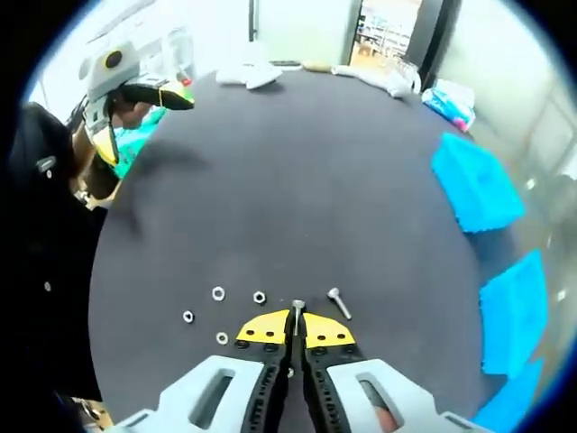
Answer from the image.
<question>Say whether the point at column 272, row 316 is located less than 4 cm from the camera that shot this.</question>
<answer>nope</answer>
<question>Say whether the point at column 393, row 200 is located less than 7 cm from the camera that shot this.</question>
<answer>nope</answer>
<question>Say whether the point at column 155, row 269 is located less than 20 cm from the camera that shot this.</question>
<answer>yep</answer>
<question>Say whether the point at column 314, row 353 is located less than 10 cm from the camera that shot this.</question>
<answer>yep</answer>
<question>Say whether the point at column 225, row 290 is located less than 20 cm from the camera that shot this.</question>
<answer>yep</answer>
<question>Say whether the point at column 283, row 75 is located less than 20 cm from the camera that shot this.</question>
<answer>nope</answer>
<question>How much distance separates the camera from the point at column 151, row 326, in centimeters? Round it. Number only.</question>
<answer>10</answer>
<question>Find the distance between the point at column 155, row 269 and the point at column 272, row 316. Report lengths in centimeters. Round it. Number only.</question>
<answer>11</answer>
